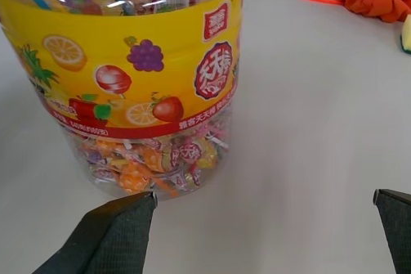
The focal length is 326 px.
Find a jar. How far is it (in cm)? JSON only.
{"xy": [134, 76], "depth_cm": 16.4}
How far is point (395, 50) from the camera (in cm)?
46.1
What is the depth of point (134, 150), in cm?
21.3
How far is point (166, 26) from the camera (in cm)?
15.0
